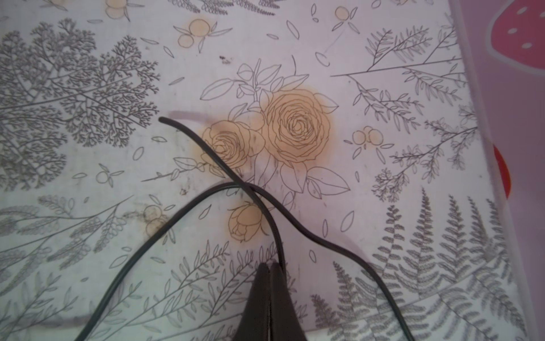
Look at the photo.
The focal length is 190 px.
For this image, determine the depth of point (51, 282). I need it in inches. 3.5 inches.
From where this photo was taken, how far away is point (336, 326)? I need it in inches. 3.9 inches.
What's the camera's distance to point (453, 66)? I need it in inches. 4.9 inches.
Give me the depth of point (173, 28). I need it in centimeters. 10.9 centimeters.
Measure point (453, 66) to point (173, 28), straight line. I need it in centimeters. 17.8 centimeters.
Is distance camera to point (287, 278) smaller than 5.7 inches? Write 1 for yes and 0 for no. 1
